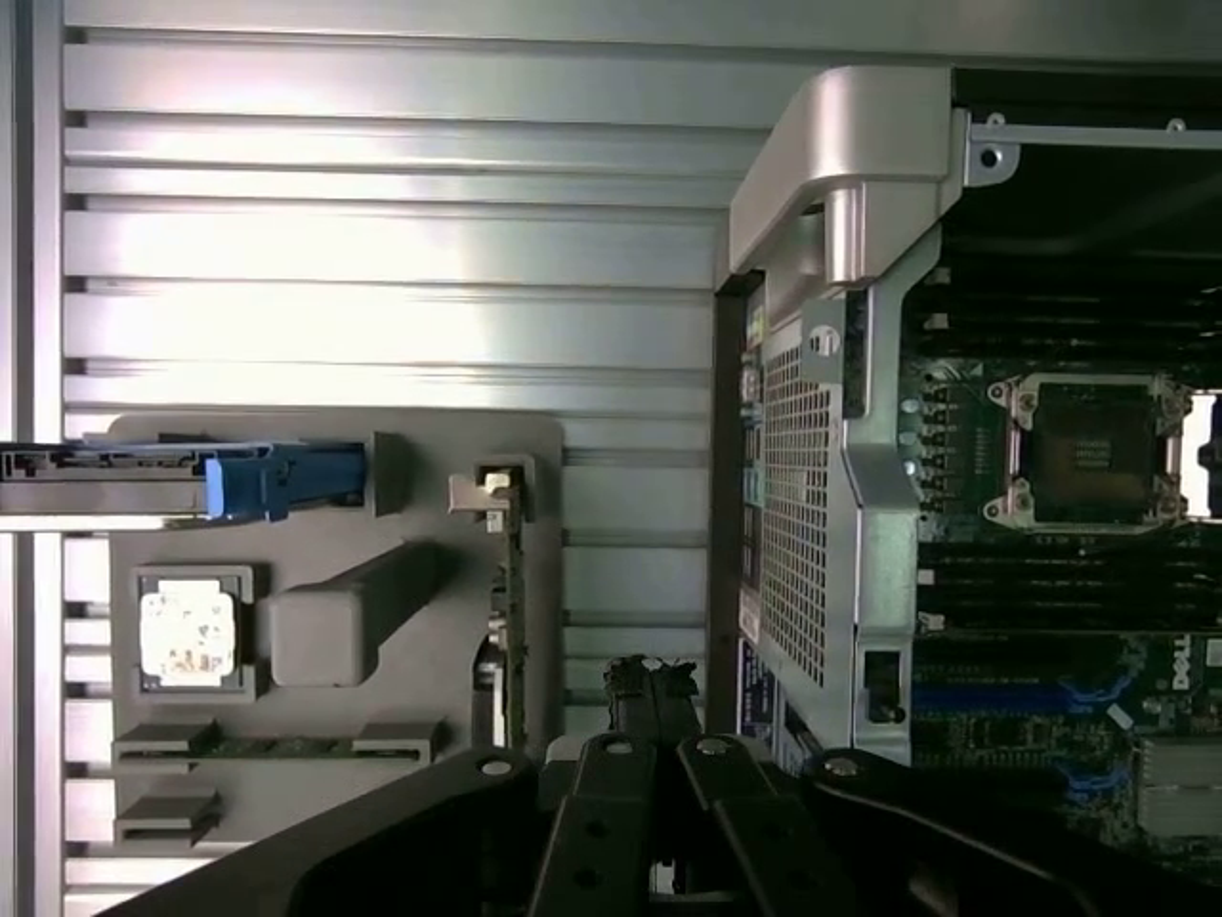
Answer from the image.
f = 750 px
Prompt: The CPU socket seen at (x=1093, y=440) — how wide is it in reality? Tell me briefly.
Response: 8.0cm, roughly.

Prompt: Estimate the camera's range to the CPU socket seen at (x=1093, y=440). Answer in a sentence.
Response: Its depth is about 35.2cm.

